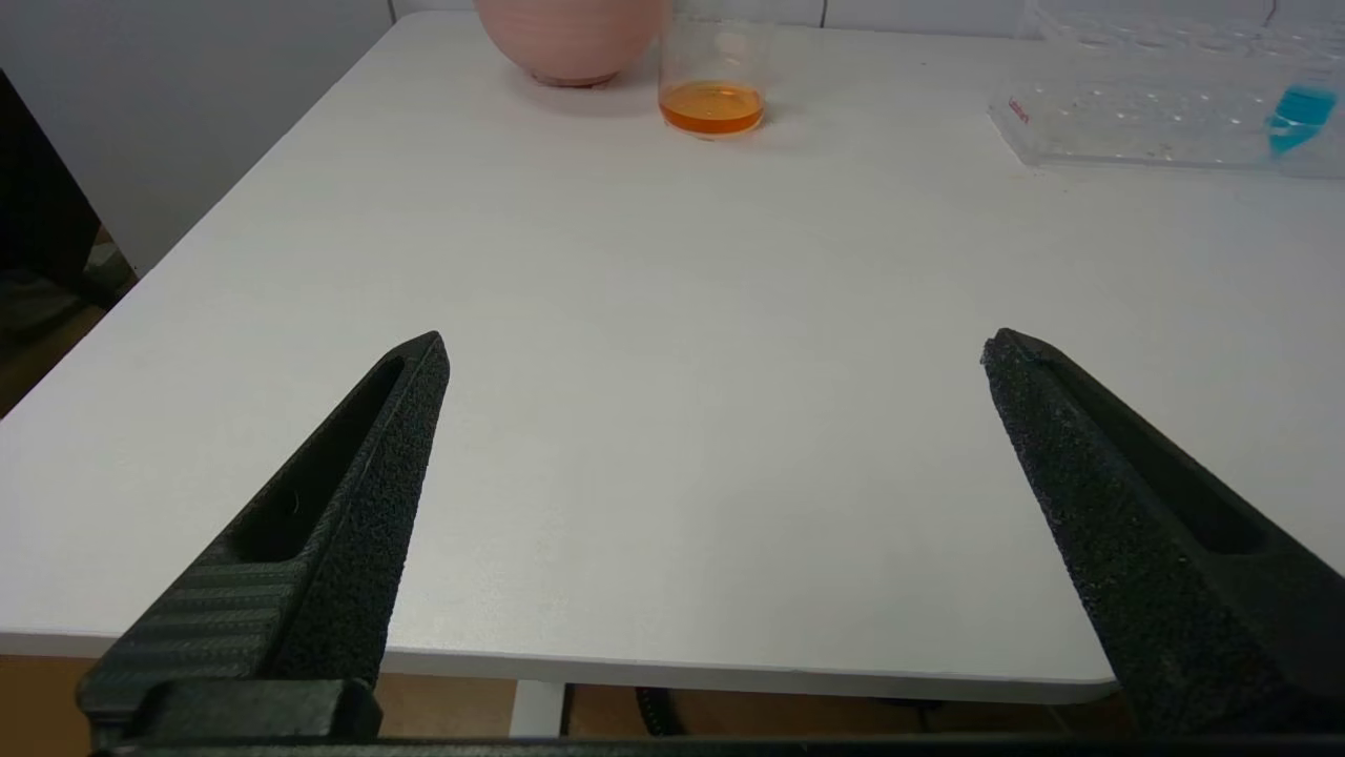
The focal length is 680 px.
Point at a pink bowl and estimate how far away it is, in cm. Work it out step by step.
Location: (572, 40)
Edges: (495, 43), (648, 43)
Size in the image = 648 - 495 = 153 px
Real size: about 10.9 cm
Distance from the camera = focal length * real size / size in the image = 680 * 10.9 / 153 = 48.4 cm
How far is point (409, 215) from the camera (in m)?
0.382
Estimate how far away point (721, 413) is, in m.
0.282
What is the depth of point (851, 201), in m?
0.401
